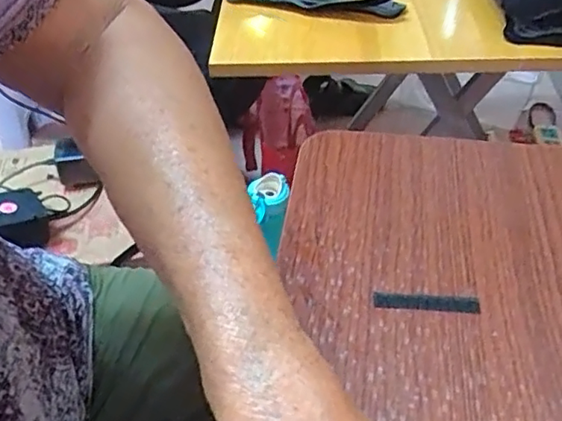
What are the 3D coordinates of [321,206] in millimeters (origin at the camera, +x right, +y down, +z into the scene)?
(25, -3, 370)

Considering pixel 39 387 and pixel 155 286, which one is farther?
pixel 155 286

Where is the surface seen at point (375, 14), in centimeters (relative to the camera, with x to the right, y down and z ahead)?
(10.2, -21.4, 63.3)

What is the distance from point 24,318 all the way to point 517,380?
274 millimetres

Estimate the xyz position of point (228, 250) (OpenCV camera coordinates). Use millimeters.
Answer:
(-18, 14, 208)

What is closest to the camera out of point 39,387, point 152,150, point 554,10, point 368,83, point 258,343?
point 258,343

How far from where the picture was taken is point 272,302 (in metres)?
0.202

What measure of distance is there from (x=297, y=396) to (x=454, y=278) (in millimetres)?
176

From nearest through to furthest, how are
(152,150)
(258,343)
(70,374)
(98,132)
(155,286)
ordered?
(258,343) < (152,150) < (98,132) < (70,374) < (155,286)

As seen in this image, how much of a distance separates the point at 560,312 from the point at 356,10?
42.7cm

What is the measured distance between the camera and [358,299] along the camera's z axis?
1.051ft

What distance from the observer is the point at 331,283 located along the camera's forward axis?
0.330 meters

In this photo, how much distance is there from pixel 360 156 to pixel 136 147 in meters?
0.194

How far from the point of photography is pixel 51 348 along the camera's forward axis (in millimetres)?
363

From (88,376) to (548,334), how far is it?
0.294 metres

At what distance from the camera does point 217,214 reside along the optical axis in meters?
0.217

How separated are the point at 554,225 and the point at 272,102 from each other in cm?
85.2

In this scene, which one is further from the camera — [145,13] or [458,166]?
[458,166]

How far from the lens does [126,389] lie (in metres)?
0.436

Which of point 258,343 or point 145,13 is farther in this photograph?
point 145,13

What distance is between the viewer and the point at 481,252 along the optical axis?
34.2cm

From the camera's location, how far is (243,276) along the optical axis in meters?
0.203

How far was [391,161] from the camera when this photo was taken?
39.4 centimetres
